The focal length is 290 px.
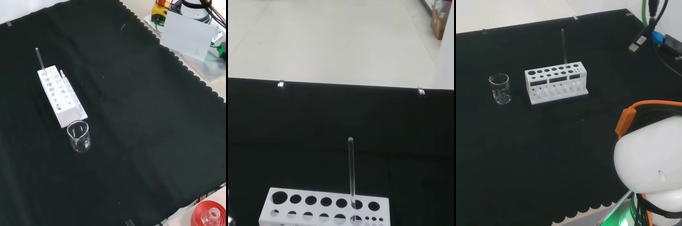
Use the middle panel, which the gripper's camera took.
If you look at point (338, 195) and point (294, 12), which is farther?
point (294, 12)

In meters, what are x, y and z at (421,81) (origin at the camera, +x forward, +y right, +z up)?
(2.376, 0.664, 0.264)

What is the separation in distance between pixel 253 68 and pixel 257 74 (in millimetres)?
123

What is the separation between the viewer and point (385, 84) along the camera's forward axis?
2.312 metres

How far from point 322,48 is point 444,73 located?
4.683 ft

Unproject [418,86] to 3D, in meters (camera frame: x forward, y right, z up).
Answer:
(2.320, 0.626, 0.219)

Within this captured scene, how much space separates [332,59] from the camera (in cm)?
262.1

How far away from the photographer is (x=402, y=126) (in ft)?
2.807

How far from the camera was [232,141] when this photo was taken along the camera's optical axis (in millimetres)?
772

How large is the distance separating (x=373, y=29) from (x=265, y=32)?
1182 mm

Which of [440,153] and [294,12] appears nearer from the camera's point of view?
[440,153]

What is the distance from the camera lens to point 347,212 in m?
0.516

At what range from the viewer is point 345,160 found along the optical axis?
734 mm

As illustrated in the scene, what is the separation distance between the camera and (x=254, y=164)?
709 mm

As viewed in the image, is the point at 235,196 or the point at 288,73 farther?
the point at 288,73

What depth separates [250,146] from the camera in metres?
0.759

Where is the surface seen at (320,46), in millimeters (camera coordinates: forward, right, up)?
(2816, -204, 647)

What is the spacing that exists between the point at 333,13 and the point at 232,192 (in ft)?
10.732

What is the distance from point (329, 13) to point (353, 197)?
3388 mm

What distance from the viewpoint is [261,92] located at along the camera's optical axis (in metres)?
0.966

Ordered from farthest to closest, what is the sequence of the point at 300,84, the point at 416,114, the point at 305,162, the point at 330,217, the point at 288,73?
the point at 288,73 → the point at 300,84 → the point at 416,114 → the point at 305,162 → the point at 330,217

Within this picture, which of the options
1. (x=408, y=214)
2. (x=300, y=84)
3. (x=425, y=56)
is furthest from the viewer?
(x=425, y=56)
